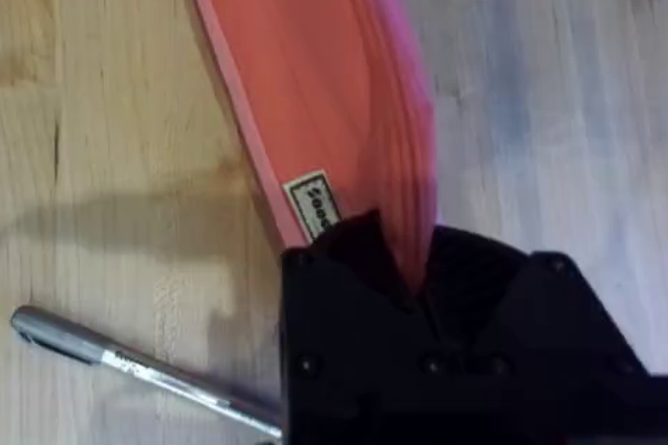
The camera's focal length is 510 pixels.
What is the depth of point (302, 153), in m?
0.212
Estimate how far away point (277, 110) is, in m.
0.217
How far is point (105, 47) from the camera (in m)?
0.264
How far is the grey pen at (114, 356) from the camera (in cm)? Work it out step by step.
Real span ≈ 13.0 cm
Endpoints: (12, 316), (274, 420)
Apparent span = √((274 - 12)² + (420 - 316)²) = 282 px
Depth = focal length · real span / apparent span = 510 · 13.0 / 282 = 23.5 cm
